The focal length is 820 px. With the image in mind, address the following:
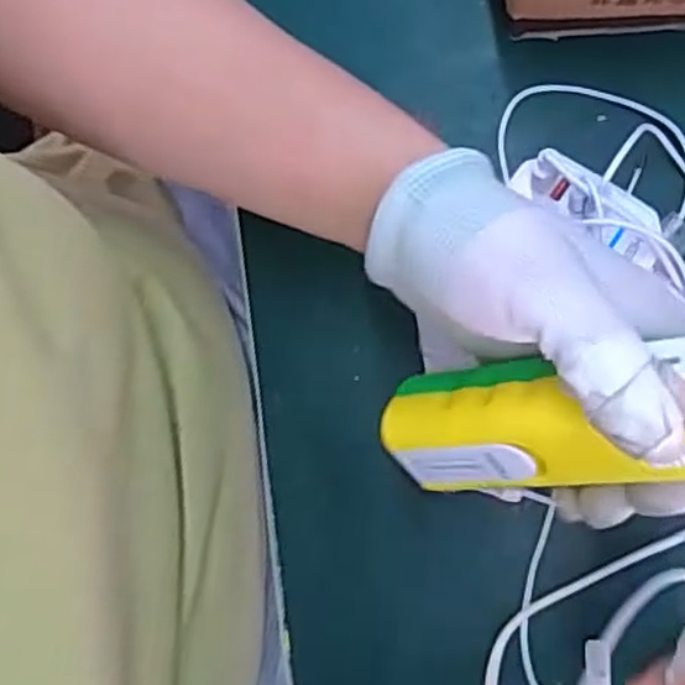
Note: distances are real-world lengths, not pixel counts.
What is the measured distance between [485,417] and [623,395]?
0.068 meters

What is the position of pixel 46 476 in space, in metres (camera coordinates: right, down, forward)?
(-0.079, 0.035, 0.262)

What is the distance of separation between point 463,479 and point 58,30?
215 millimetres

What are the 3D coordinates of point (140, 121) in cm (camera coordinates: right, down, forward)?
(-7.2, -8.3, 31.8)

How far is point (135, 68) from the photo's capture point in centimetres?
30.3

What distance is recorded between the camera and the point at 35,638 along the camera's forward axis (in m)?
0.254

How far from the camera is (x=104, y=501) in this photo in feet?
0.900

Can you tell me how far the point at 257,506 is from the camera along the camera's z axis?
1.240ft

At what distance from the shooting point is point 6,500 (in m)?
0.255

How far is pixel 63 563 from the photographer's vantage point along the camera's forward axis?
264 mm

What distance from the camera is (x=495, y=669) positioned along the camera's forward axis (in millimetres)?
365

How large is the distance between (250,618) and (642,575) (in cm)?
16.3

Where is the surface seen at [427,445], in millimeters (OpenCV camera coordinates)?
(32, 35, 296)

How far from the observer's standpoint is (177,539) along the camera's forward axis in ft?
0.974

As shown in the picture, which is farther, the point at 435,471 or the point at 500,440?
the point at 435,471

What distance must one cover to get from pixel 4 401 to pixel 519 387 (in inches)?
5.78

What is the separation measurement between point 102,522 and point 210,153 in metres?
0.127

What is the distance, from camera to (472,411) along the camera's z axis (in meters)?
0.277
